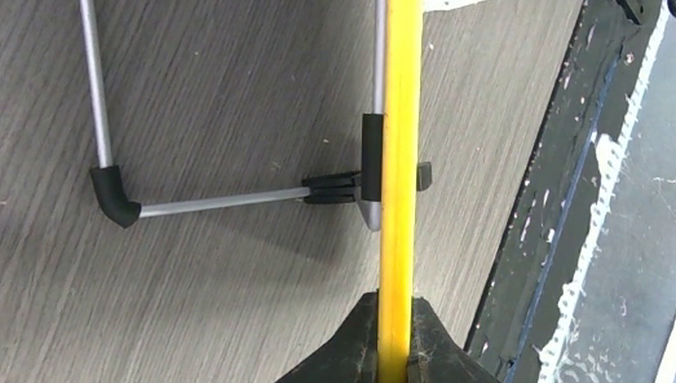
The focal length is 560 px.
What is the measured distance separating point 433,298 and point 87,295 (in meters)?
0.211

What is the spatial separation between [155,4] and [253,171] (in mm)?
82

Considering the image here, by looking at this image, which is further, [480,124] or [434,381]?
[480,124]

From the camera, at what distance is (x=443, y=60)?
34.8 centimetres

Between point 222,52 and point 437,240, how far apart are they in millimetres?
179

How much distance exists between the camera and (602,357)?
518mm

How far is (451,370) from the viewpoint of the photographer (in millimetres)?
88

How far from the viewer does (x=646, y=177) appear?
52.9 cm

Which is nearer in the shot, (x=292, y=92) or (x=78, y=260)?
(x=78, y=260)

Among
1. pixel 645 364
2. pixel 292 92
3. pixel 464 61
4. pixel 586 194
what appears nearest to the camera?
pixel 292 92

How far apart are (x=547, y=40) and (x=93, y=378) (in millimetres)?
363

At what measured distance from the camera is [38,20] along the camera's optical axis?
0.727 feet

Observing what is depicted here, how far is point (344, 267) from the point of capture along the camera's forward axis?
1.041 ft

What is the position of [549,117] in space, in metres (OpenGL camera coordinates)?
(0.164, 0.058, -0.423)

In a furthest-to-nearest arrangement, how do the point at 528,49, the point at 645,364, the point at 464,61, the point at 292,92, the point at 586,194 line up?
1. the point at 645,364
2. the point at 586,194
3. the point at 528,49
4. the point at 464,61
5. the point at 292,92

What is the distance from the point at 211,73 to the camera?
262 mm

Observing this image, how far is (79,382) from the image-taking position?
0.239 metres

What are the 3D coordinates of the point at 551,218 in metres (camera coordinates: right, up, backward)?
(0.173, -0.021, -0.437)

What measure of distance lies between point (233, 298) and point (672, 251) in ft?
1.741

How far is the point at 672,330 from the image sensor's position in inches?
24.26

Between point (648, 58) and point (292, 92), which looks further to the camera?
point (648, 58)

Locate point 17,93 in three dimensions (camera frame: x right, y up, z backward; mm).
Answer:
(-115, 35, -219)

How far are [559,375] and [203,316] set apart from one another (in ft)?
1.130
